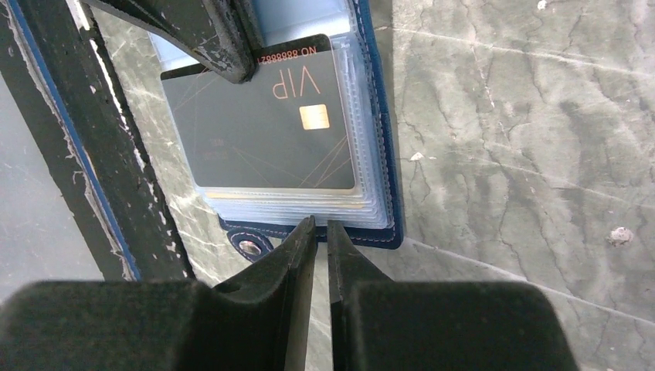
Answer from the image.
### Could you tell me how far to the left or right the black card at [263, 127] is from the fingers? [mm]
Left by 22 mm.

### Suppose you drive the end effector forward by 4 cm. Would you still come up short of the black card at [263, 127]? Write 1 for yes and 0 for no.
0

